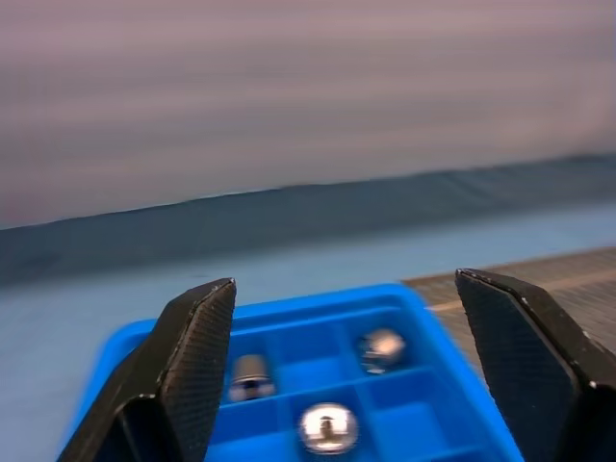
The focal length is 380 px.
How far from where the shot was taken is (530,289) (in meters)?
0.081

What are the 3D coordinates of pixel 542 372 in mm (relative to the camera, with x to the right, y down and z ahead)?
(43, 25, 67)

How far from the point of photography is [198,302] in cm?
8.0

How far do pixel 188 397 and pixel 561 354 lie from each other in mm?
67

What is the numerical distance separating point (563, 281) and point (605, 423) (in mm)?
460

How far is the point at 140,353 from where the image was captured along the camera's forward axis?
66 millimetres

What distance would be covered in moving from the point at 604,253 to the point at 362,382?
42.8cm

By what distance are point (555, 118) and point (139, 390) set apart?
0.944 m

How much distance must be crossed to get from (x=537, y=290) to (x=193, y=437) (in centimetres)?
7.6

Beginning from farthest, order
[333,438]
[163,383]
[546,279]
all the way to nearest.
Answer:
[546,279] → [333,438] → [163,383]

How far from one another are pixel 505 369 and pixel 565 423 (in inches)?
0.66

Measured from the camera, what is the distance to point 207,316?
8.1 cm

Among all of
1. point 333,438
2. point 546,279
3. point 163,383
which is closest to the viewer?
point 163,383

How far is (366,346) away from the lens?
0.303 metres

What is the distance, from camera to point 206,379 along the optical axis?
80 mm

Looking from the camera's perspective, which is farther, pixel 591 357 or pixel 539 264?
pixel 539 264

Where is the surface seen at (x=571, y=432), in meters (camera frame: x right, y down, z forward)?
(0.044, 0.033, 0.063)

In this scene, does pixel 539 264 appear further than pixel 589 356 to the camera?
Yes

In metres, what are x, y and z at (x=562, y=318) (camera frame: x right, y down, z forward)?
(0.050, 0.016, 0.072)

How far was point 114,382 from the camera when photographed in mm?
61

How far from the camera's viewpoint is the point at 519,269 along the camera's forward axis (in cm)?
45.9

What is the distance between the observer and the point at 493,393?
0.289 feet

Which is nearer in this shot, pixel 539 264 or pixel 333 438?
pixel 333 438
